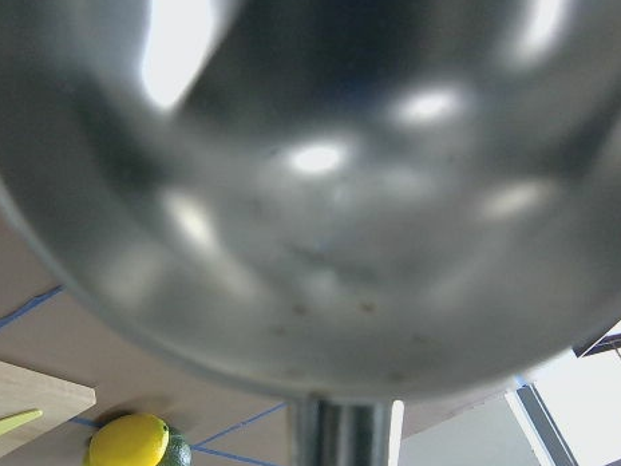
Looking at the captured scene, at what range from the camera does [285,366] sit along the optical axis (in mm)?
100

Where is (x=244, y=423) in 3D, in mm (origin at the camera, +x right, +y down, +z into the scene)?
(-85, 245, 780)

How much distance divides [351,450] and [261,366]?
0.064 ft

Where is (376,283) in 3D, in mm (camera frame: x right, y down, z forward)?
(12, 9, 113)

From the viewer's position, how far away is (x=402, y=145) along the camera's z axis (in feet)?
0.406

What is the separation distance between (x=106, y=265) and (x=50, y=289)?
36.4cm

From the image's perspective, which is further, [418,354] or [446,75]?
[446,75]

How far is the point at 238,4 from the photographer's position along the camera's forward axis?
4.73 inches

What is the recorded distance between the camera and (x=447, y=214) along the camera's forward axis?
0.391 feet

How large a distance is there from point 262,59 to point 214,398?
0.611m

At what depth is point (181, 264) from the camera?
0.111m

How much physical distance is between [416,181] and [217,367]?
5.2 cm

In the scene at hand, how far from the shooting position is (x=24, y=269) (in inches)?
16.15

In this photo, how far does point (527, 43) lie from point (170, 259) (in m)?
0.079

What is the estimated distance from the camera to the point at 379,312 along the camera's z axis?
4.29 inches

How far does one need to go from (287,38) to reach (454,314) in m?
0.061

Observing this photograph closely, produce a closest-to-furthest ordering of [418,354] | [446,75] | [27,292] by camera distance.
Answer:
[418,354]
[446,75]
[27,292]

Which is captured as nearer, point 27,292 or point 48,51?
point 48,51

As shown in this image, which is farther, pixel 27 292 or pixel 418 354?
pixel 27 292

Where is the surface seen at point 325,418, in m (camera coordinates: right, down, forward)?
(0.002, 0.028, 0.094)

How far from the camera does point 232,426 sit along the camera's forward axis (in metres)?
0.772

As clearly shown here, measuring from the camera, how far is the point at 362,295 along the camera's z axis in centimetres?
11.1

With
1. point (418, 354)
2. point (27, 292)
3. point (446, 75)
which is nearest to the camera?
point (418, 354)
